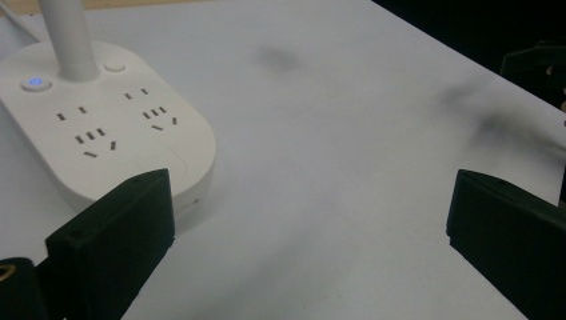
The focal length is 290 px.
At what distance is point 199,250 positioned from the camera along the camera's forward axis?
0.19 meters

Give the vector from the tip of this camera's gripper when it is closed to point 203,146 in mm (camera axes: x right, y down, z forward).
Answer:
(-65, -17, 89)

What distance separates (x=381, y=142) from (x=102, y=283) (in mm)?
291

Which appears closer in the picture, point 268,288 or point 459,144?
point 268,288

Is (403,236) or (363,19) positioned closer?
(403,236)

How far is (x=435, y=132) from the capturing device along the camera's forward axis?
350 millimetres

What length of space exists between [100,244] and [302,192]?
0.19 meters

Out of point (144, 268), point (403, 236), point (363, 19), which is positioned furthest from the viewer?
point (363, 19)

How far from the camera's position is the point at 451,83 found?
0.45m

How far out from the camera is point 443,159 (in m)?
0.32

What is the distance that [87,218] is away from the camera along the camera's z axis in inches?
2.50

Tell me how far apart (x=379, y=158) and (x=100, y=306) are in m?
0.27

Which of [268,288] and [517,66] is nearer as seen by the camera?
[268,288]

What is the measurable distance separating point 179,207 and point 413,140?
26.2cm

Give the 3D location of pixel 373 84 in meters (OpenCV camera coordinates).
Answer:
(0.119, -0.101, 0.385)

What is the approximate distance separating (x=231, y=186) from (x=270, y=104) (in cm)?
11.2

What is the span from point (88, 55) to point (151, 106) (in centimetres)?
5.2

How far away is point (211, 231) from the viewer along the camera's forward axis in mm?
196

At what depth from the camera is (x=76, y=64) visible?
197 millimetres

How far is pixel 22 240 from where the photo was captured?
0.536 ft

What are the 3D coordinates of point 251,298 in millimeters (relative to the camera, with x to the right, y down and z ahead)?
(-19, 84, 176)

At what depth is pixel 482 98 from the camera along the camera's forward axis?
448 millimetres

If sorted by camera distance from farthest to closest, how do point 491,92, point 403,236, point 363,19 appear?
point 363,19 > point 491,92 > point 403,236

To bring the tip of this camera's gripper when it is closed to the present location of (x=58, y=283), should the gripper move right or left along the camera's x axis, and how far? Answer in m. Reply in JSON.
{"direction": "left", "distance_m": 0.054}

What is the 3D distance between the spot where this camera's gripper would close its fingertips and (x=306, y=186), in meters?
0.13

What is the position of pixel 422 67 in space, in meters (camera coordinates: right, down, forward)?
(0.224, -0.149, 0.463)

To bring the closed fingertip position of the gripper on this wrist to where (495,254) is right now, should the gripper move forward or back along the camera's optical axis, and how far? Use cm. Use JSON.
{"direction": "back", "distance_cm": 5.1}
